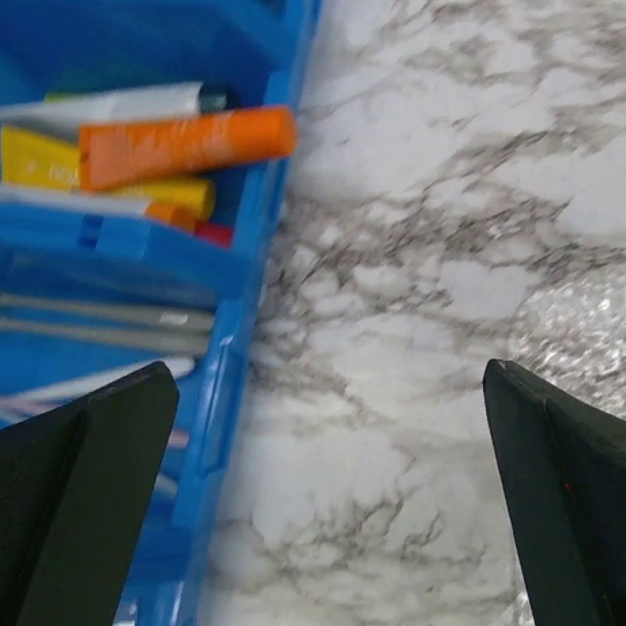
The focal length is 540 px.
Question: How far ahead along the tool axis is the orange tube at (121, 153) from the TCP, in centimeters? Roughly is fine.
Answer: 21 cm

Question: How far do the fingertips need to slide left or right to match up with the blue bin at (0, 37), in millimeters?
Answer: left 228 mm

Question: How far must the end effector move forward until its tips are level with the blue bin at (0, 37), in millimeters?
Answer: 286 mm

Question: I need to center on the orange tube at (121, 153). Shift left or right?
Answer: left

